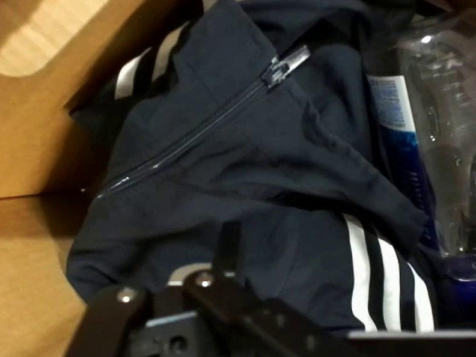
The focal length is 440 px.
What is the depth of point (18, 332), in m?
0.236
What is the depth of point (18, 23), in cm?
17.8
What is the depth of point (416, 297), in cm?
25.3
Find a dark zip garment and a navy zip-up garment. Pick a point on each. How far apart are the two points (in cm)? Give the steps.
Dark zip garment: at (282, 68), depth ≈ 22.6 cm
Navy zip-up garment: at (241, 148), depth ≈ 24.1 cm
Gap in the image plane ≈ 4.5 cm
Depth gap = 24.1 - 22.6 = 1.5 cm
Distance = √(gap in the image plane² + depth gap²) = √(4.5² + 1.5²) = 4.7 cm
